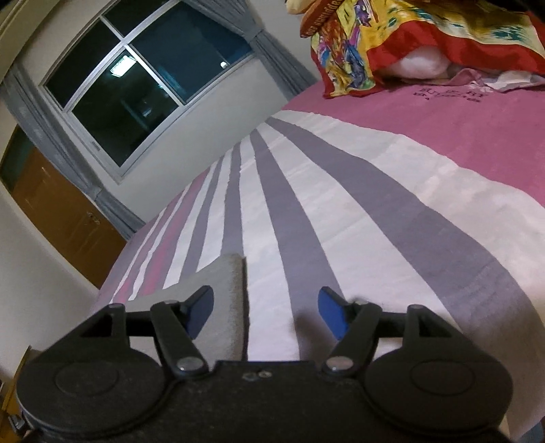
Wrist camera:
The striped bed @ (x=358, y=218) — depth in cm?

Its depth is about 22.9 cm.

Is the point at (x=312, y=355) farther from the camera than the point at (x=257, y=174), or is it the other way around?

That would be the point at (x=257, y=174).

How far away does the point at (x=292, y=257) sit from the point where this was shot in cm?

25.6 cm from the camera.

Find the depth of the point at (x=288, y=216). I need it in cm.

About 31.8 cm from the camera.

What's farther from the viewpoint: the point at (x=165, y=70) or the point at (x=306, y=125)?

The point at (x=165, y=70) sits farther back.

The point at (x=354, y=34) — depth in cm?

Close to 40.6 cm.

